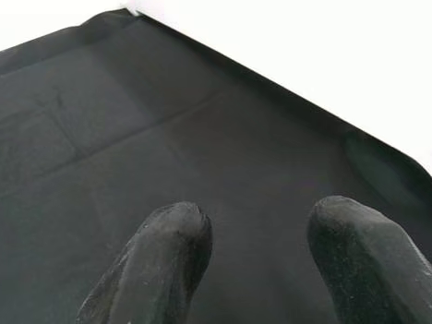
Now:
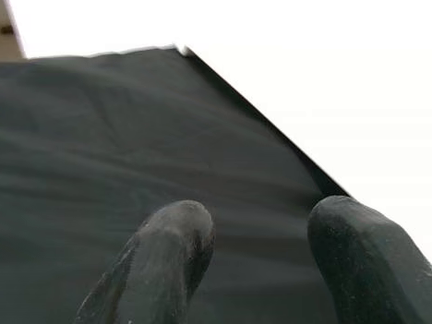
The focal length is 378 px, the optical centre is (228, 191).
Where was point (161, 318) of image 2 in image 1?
on the gripper
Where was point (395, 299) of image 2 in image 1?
on the gripper
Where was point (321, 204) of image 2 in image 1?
on the gripper
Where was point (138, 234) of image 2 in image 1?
on the gripper
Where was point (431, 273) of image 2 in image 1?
on the gripper
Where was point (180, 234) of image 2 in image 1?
on the gripper
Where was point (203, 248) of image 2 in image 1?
on the gripper
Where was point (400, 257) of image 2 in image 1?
on the gripper
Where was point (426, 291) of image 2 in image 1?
on the gripper
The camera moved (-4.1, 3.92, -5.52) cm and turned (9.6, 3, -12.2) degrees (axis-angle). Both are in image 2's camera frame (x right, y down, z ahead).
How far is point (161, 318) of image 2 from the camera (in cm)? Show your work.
Match in image 1: it moves with the camera, so can't triangulate
Depth by eye ≈ 5.9 cm
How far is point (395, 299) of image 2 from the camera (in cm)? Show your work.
Match in image 1: it moves with the camera, so can't triangulate
Depth by eye ≈ 6.1 cm
